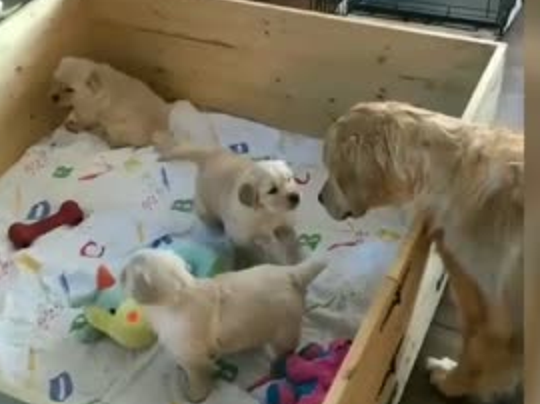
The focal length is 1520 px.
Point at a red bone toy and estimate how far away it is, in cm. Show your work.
Location: (45, 225)
Edges: (11, 241), (83, 211)
Span in the image = sqrt((83 - 11)^2 + (241 - 211)^2) = 78 px
Actual span: about 14.7 cm
Depth = focal length * actual span / span in the image = 1520 * 14.7 / 78 = 286.5 cm
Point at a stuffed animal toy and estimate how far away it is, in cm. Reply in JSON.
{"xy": [301, 387], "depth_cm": 251.4}
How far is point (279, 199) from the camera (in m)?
2.632
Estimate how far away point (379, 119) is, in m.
2.448
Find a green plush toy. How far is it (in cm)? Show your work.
Location: (109, 313)
Edges: (63, 275), (149, 347)
Span in the image = sqrt((149 - 63)^2 + (347 - 275)^2) = 112 px
Actual span: about 19.4 cm
Depth = focal length * actual span / span in the image = 1520 * 19.4 / 112 = 263.3 cm
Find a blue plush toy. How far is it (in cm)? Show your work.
Location: (199, 255)
Edges: (155, 241), (231, 265)
Span in the image = sqrt((231 - 155)^2 + (265 - 241)^2) = 80 px
Actual span: about 14.3 cm
Depth = focal length * actual span / span in the image = 1520 * 14.3 / 80 = 271.7 cm
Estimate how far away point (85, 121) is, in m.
3.112
